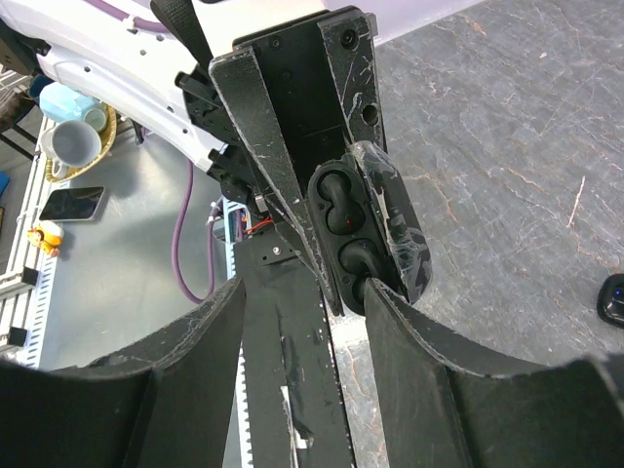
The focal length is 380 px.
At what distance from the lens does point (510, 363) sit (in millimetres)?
70

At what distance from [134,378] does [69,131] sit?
2.583ft

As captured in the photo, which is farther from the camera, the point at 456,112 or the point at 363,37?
the point at 456,112

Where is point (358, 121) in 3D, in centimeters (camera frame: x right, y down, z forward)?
(2.2, -5.1, 17.1)

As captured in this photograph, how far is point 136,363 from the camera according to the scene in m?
0.072

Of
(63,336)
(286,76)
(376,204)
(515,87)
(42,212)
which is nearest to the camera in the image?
(376,204)

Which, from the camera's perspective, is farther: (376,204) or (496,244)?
(496,244)

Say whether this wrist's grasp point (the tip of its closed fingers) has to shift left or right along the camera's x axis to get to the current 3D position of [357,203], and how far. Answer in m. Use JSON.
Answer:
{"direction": "right", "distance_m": 0.022}

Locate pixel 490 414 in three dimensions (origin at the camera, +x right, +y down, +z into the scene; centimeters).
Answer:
(2.5, 2.4, 5.1)

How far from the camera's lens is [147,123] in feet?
1.371

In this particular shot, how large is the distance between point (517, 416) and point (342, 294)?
0.365 ft

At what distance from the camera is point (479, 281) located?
0.427m

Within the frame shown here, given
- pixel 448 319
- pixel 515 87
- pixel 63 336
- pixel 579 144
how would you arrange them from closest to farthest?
pixel 448 319, pixel 579 144, pixel 515 87, pixel 63 336

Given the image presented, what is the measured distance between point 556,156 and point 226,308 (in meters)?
0.485

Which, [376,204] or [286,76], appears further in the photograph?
[286,76]

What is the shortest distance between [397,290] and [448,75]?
0.516m

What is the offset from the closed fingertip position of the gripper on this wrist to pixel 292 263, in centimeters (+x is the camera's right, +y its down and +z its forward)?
(-2.2, 1.8, 36.4)

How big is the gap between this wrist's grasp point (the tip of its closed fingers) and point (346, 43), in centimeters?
10.6

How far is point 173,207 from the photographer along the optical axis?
0.635 metres

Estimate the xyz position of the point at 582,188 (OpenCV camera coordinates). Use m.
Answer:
(0.311, -0.053, 0.431)

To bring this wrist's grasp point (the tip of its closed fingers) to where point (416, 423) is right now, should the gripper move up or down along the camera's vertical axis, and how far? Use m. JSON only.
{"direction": "down", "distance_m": 0.019}

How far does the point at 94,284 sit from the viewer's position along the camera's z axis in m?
0.623

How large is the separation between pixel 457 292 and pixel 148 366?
412mm

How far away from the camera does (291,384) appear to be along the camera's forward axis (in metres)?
0.445

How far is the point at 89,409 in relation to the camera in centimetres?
4.8

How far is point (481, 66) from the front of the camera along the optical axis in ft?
1.803

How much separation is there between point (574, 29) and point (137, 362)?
67.7 centimetres
